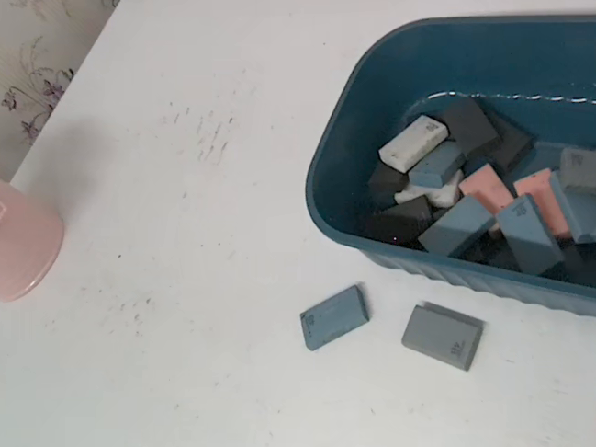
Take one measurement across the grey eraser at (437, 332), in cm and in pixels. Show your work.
Real span: about 4.4 cm
Opposite edges: (409, 321), (476, 347)
Span in pixels = sqrt((476 - 409)^2 + (347 - 321)^2) = 72 px
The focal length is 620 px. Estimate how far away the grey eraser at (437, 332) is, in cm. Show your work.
Depth = focal length * real span / span in pixels = 620 * 4.4 / 72 = 37.9 cm
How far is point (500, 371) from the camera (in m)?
0.358
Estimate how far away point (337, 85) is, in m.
0.540
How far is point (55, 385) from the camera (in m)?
0.507
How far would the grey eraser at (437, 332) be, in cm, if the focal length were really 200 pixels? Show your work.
Depth = focal length * real span / span in pixels = 200 * 4.4 / 72 = 12.2 cm
